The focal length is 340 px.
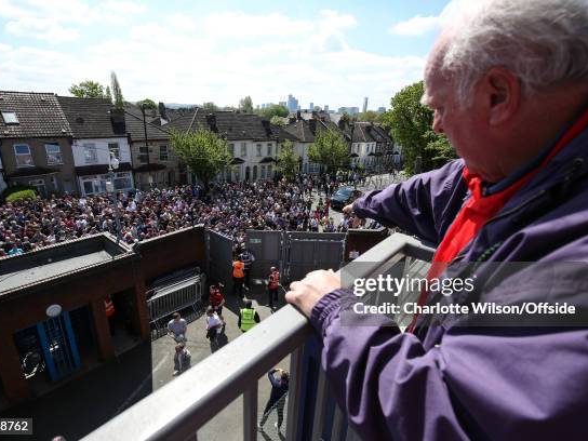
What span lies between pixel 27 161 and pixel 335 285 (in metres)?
29.2

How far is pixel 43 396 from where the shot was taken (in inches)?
367

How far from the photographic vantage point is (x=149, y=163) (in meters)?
29.8

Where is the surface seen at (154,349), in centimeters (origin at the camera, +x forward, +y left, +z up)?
(1134, 469, -432)

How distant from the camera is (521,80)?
0.95 meters

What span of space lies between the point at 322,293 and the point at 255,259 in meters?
14.0

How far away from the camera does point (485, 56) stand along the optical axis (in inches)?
38.2

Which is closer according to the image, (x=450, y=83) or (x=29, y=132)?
(x=450, y=83)

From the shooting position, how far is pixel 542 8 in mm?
893

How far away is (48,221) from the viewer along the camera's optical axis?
1568 cm

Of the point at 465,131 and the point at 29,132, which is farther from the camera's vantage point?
the point at 29,132

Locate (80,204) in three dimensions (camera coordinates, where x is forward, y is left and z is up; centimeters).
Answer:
(1859, 1180, 87)

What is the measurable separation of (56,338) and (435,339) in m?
11.7

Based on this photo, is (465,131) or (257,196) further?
(257,196)

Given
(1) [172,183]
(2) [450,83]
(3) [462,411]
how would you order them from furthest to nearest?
(1) [172,183] → (2) [450,83] → (3) [462,411]

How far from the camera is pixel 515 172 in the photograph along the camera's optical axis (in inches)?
41.9

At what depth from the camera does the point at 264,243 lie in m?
14.8

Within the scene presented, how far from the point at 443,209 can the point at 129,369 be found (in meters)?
11.4

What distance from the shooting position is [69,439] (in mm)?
7888

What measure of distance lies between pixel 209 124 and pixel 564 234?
121 feet

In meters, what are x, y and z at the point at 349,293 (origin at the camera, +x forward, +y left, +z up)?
(1.19, -0.19, -0.25)

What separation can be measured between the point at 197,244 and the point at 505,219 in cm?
1478

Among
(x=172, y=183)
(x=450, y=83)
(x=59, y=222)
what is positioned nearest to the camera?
(x=450, y=83)
